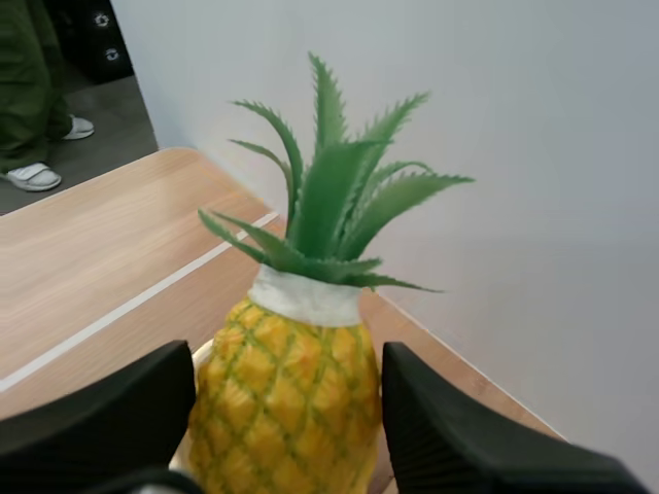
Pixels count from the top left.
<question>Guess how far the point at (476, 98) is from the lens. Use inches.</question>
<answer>10.7 inches</answer>
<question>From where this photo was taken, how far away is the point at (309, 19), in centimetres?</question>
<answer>33.6 centimetres</answer>
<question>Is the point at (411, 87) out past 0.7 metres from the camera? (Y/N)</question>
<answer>N</answer>
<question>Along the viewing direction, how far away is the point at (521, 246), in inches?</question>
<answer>12.3 inches</answer>
